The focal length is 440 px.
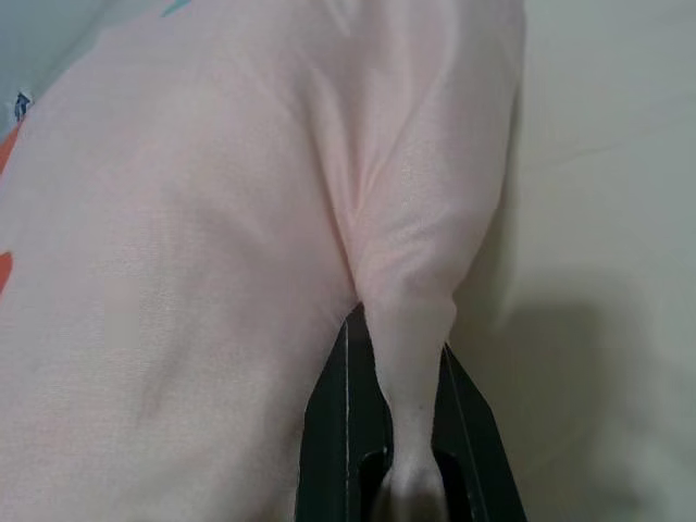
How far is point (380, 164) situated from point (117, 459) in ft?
0.275

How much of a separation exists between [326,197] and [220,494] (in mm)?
68

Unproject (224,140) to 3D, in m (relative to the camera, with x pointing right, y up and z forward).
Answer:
(-0.033, 0.031, 0.117)

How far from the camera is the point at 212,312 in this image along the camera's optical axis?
0.093 m

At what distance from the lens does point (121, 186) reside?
0.118m

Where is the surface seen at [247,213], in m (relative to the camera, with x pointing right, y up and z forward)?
(-0.025, 0.011, 0.106)

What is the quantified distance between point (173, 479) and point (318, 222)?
61mm

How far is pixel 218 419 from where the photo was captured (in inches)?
3.28

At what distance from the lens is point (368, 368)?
76 mm

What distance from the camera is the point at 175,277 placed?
9.7 centimetres

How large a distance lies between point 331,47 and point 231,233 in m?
0.066

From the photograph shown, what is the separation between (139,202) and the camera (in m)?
0.110

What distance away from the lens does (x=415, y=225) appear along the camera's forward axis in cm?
8.8

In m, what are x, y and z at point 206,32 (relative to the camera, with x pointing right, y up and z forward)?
(-0.049, 0.077, 0.150)

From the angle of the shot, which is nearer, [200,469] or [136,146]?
[200,469]

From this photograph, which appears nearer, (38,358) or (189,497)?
(189,497)

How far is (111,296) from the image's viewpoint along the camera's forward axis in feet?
0.326

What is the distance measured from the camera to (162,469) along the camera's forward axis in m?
0.082

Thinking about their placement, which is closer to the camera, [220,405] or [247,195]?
[220,405]

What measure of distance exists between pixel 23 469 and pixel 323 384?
6.5 centimetres

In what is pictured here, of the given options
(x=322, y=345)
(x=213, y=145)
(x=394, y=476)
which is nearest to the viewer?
(x=394, y=476)

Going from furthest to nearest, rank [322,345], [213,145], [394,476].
[213,145] > [322,345] > [394,476]

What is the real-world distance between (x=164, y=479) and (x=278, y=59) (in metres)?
0.109
